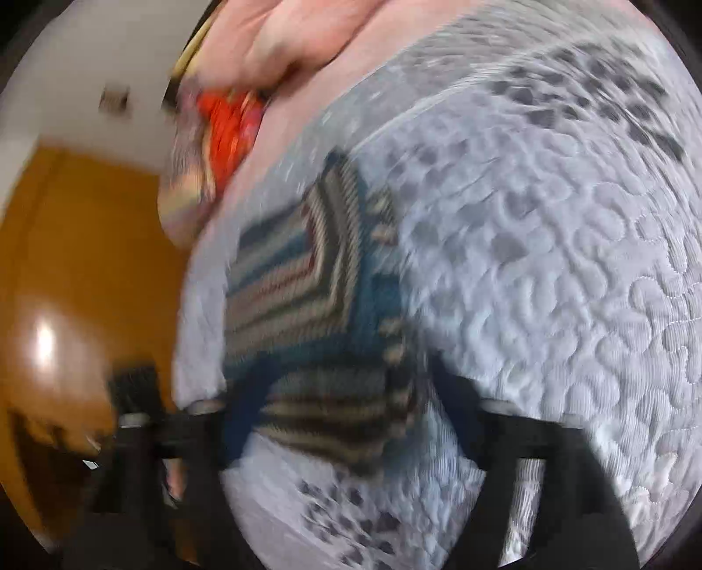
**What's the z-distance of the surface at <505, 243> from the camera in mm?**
153mm, roughly.

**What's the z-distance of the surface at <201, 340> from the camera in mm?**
Somewhere near 666mm.

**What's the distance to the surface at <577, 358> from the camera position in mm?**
Roughly 108mm.

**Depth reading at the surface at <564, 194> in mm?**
Its depth is about 124mm.

